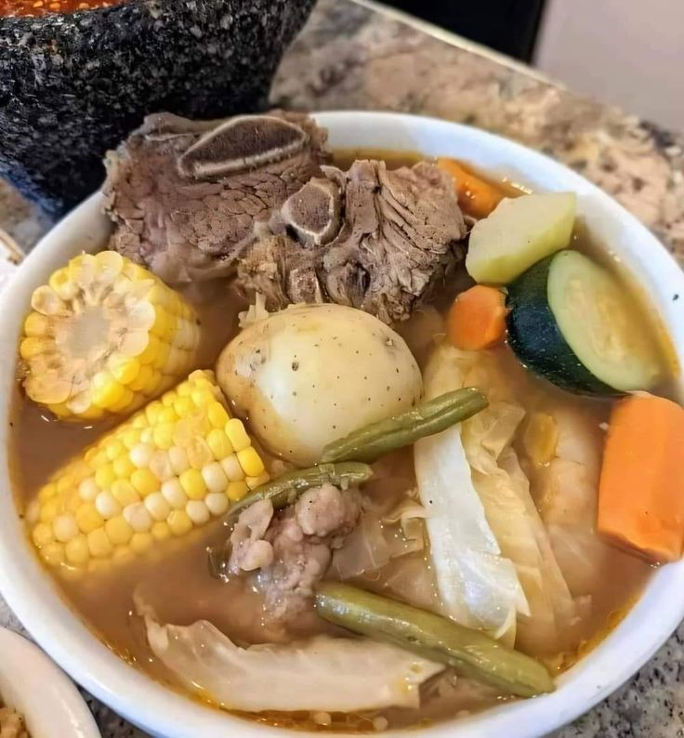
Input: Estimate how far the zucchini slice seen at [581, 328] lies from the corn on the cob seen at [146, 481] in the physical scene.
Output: 5.9 inches.
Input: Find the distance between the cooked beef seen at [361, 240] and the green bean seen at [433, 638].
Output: 5.5 inches.
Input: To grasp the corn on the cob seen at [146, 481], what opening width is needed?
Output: 1.5 inches.
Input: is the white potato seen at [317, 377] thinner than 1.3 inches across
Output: Nope.
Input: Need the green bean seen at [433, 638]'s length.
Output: 2.9 inches.
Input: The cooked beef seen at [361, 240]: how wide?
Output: 2.1 inches.
